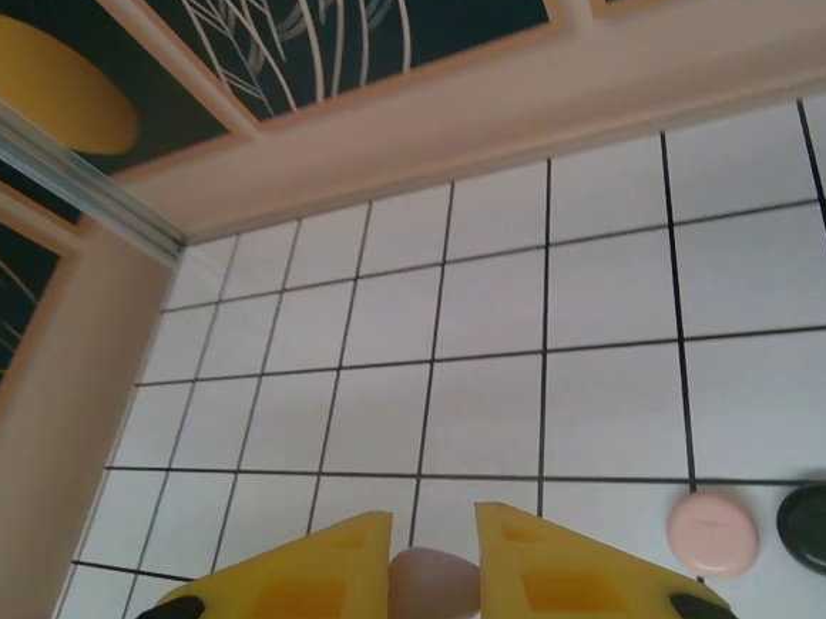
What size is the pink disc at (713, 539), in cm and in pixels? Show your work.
Actual span ≈ 4.7 cm
Opposite edges: (713, 491), (713, 575)
Span in pixels = 575 − 491 = 84 px
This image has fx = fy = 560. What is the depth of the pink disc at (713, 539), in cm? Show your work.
Distance = focal length × actual span / span in pixels = 560 × 4.7 / 84 = 31.3 cm
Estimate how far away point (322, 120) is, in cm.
57.3
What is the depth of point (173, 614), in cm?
6.0
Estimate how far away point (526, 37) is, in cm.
46.0
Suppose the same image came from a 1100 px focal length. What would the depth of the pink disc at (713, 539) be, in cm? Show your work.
Distance = focal length × actual span / span in pixels = 1100 × 4.7 / 84 = 61.5 cm
